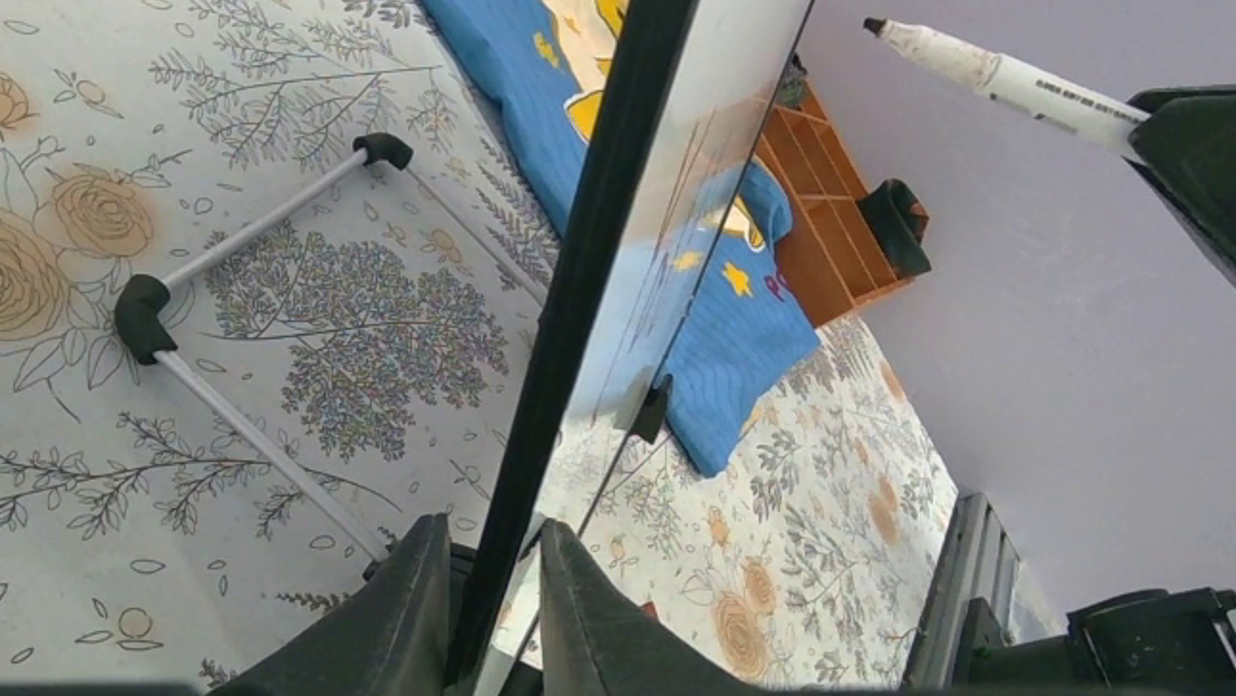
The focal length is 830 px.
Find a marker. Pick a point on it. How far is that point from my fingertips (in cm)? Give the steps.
Where the fingertips would meet: pixel (498, 534), depth ≈ 14.9 cm
Marker: pixel (1016, 85), depth ≈ 19.8 cm
Forward = object depth - fingertip depth = 19.8 - 14.9 = 4.9 cm
Right of the fingertips ≈ 12.5 cm
Down from the fingertips ≈ -10.2 cm
Total distance = √(forward² + right² + down²) = √(4.9² + 12.5² + (-10.2)²) = 16.9 cm
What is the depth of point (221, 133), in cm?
27.5
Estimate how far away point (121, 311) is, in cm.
21.5
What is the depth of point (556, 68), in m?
0.476
